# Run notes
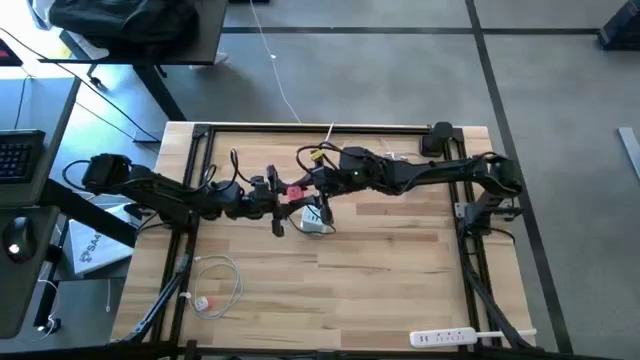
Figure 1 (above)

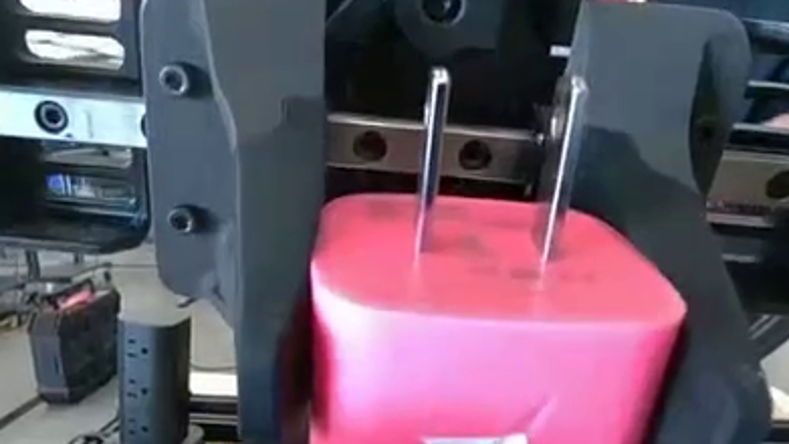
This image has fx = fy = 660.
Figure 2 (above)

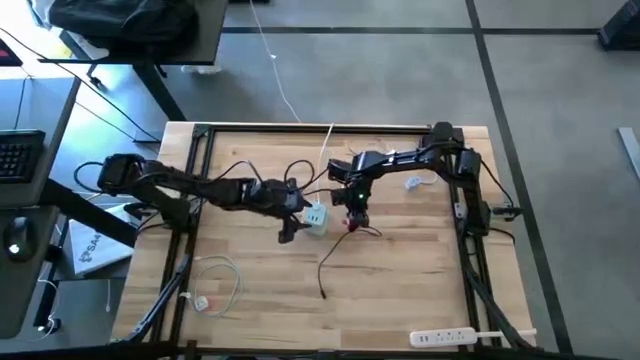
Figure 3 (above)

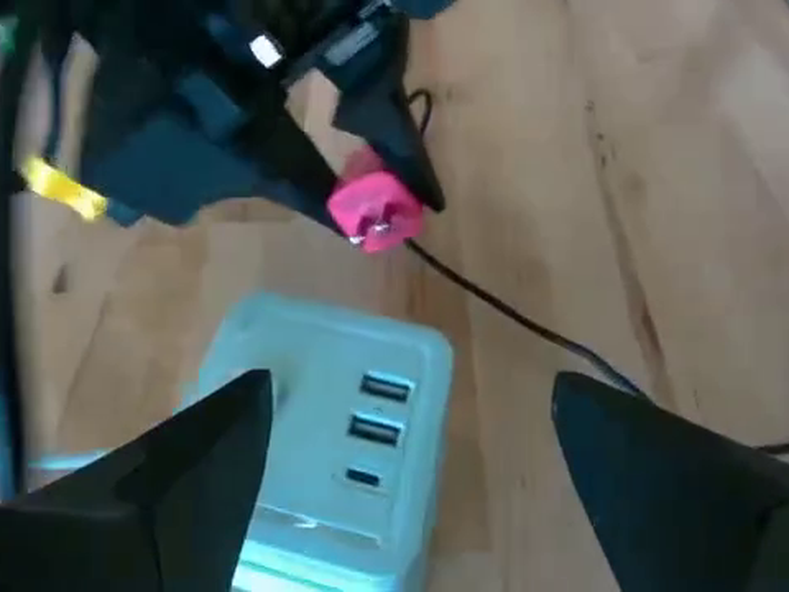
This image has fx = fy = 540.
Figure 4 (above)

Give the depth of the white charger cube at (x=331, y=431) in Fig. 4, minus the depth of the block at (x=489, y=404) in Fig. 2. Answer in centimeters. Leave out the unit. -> 7.6
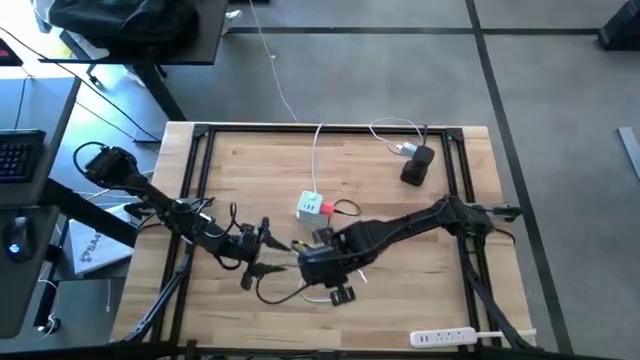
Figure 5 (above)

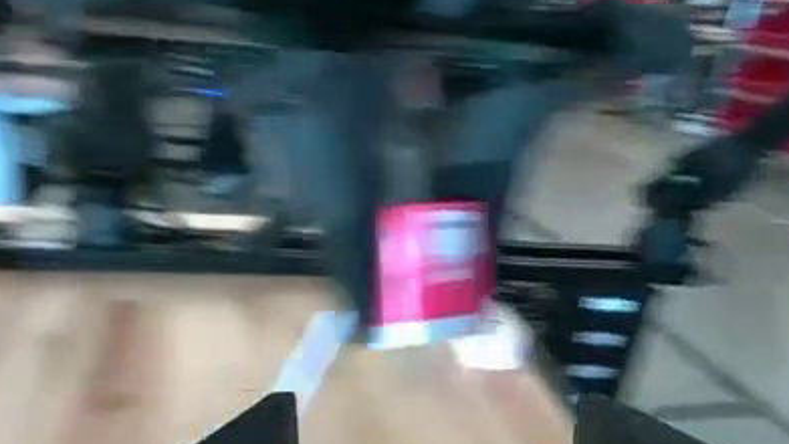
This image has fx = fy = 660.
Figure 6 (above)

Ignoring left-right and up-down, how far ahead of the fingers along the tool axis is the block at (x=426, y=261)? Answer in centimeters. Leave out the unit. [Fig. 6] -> 7.3
